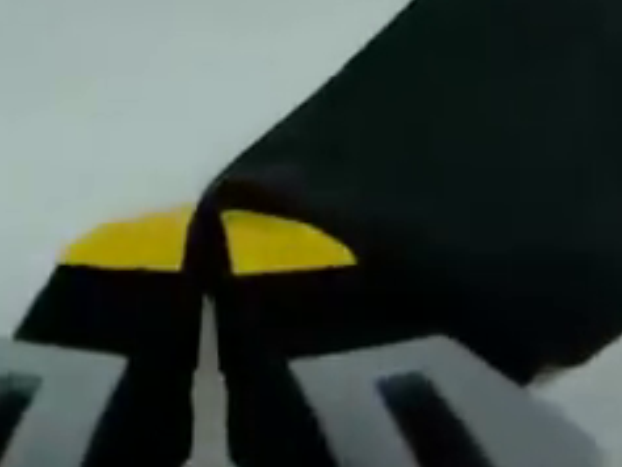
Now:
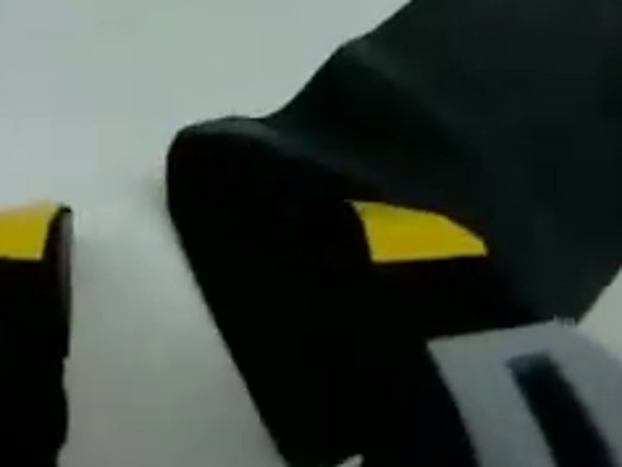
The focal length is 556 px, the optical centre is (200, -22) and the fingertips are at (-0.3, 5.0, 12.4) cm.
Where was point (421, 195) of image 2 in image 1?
[480, 172]
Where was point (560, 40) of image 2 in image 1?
out of view
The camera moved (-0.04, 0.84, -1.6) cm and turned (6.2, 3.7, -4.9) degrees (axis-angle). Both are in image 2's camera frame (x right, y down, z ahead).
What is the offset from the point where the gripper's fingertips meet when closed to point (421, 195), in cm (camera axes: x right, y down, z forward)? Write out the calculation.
Same point in image 1: (480, 172)
Lens distortion: noticeable, but triangulation still works here
Without the rotation = (480, 172) rotated by (-6.2, -3.7, 4.9) degrees = (428, 258)
Shift in y = 258 − 195 = 63 px
Pixels from centre = 258 − (-22) = 280 px
Depth = (focal length × move down − pixels from centre × move ahead) ÷ shift = (556 × 0.84 − 280 × (-1.6)) ÷ 63 = (467.04 − (-448)) ÷ 63 = 915.04 ÷ 63 = 14.5 cm
Right of the camera ≈ 6.5 cm
Down from the camera ≈ 6.4 cm
From the fingertips = (right, down, depth) − fingertips = (6.5, 6.4, 14.5) − (-0.3, 5.0, 12.4) = (6.8, 1.4, 2.1) cm
Between the fingers? no
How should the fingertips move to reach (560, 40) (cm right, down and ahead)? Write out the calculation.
Same point in image 1: out of view, so can't triangulate
Depth by eye ≈ 18.7 cm
Right of the camera ≈ 14.4 cm
Down from the camera ≈ 2.5 cm
From the fingertips = (right, down, depth) − fingertips = (14.4, 2.5, 18.7) − (-0.3, 5.0, 12.4) = (14.7, -2.5, 6.3) cm
Between the fingers? no
